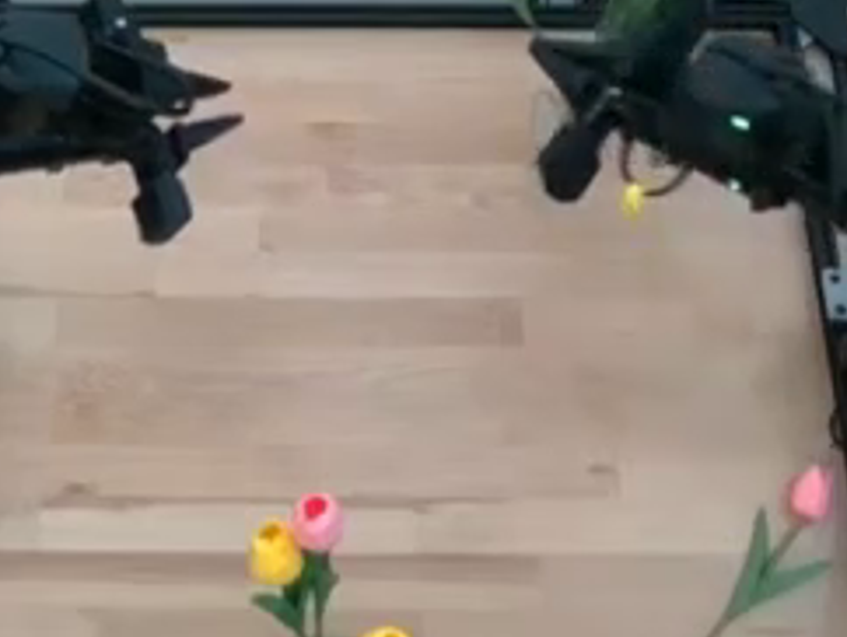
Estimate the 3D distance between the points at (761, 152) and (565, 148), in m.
0.133
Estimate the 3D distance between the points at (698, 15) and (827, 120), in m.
0.129
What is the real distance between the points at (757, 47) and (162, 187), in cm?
40.3
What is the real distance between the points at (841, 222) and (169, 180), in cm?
45.6
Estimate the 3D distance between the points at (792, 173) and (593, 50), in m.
0.186
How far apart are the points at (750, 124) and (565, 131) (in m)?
0.136
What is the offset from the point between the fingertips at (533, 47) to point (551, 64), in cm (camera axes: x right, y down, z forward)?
1.0, 1.6, -2.3
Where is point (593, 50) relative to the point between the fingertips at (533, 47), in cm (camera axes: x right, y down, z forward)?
4.1, 0.6, -3.1
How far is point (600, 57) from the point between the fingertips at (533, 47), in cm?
6.1
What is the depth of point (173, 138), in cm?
78.3
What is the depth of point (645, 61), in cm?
76.2
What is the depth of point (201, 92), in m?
0.841
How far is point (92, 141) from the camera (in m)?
0.755
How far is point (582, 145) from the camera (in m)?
0.800
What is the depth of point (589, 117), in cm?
83.2
